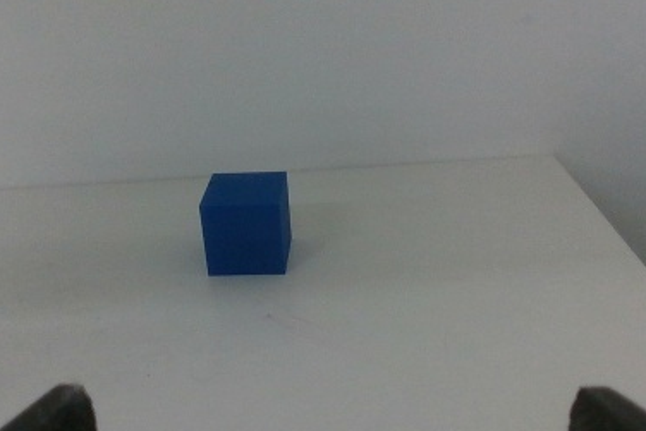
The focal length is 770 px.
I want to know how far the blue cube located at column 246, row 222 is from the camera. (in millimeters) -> Roughly 475mm
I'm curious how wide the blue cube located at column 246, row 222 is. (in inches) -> Roughly 2in
